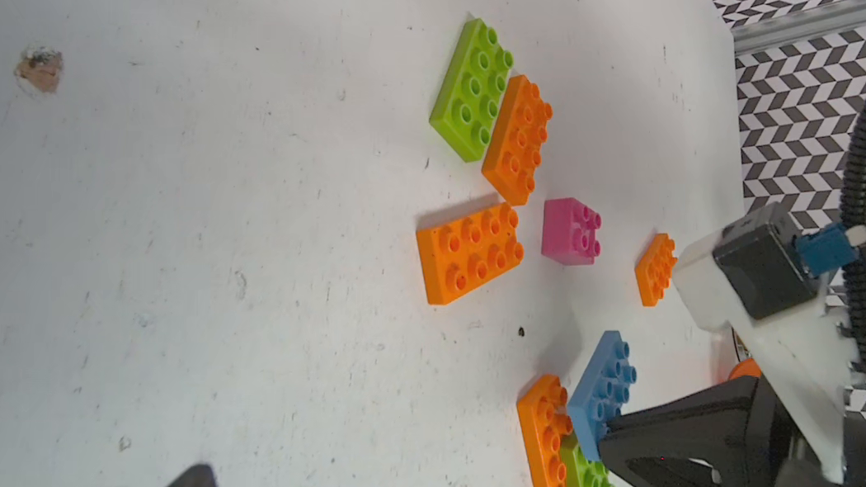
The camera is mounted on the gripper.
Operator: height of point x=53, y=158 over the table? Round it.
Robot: It's 0 inches up.
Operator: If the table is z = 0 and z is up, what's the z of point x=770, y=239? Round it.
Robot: It's 5 inches up.
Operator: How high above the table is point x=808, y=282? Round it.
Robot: It's 6 inches up.
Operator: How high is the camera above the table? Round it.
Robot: It's 7 inches up.
